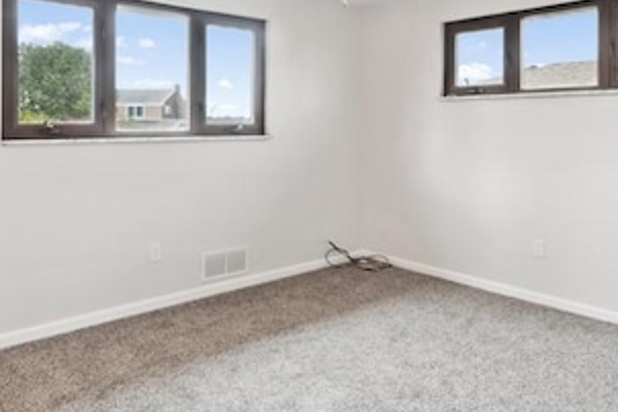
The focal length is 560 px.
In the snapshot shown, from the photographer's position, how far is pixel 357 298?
398 cm

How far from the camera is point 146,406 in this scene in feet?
8.31

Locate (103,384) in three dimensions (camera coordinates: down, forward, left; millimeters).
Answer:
(795, 2739, 945)

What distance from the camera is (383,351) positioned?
3112mm

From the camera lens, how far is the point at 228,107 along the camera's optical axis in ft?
13.4

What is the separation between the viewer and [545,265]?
12.5ft

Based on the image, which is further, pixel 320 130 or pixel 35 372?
pixel 320 130

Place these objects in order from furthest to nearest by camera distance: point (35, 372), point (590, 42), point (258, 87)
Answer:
point (258, 87) > point (590, 42) > point (35, 372)

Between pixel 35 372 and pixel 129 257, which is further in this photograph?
pixel 129 257

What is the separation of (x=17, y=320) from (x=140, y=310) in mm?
710

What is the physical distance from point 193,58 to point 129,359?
1967mm

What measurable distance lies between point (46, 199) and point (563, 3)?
343 cm

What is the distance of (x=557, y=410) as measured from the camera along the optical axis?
250 cm

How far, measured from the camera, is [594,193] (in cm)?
352

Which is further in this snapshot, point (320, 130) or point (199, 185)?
point (320, 130)

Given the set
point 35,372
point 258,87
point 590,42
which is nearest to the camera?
point 35,372

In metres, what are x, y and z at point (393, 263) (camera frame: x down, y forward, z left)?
(0.45, 4.81, -0.71)

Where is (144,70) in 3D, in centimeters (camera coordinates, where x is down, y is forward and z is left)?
(-90, 361, 109)

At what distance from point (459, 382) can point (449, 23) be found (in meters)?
2.67

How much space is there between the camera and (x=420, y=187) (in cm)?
453

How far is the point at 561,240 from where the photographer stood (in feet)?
12.2

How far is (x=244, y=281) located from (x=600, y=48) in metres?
2.89

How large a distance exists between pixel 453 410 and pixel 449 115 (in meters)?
2.37
